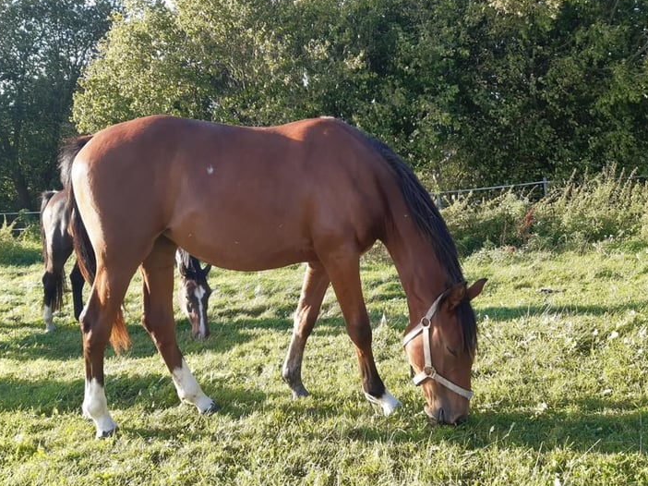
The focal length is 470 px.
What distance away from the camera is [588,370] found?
3.27 m

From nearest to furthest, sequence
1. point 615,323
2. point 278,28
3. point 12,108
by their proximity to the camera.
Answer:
point 615,323 → point 278,28 → point 12,108

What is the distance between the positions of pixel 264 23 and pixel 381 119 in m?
4.30

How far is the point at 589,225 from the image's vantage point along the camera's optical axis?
8.36m

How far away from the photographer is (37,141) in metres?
23.3

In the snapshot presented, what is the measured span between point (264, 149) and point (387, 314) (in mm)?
3004

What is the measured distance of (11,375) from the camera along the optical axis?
4270 mm

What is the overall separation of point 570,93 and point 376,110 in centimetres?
546

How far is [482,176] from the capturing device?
591 inches

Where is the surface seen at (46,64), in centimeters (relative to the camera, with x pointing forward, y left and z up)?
(2378, 1418, 914)

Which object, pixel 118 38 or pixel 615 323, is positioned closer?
pixel 615 323

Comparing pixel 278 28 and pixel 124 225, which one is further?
pixel 278 28

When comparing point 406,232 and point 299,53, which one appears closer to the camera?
point 406,232

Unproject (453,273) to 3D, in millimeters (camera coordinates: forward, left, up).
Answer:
(2838, -792, -183)

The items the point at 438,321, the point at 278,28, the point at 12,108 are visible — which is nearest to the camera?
the point at 438,321

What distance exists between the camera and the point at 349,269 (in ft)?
9.55

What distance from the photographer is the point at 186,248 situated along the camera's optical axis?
313cm

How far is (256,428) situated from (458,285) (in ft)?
4.90

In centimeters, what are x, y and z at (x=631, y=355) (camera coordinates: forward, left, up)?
(336, -223, -81)

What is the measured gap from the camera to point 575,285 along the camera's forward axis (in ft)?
18.6

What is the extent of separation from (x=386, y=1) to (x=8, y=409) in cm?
1383

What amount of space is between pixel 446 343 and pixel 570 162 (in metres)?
13.0

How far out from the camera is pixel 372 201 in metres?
2.96
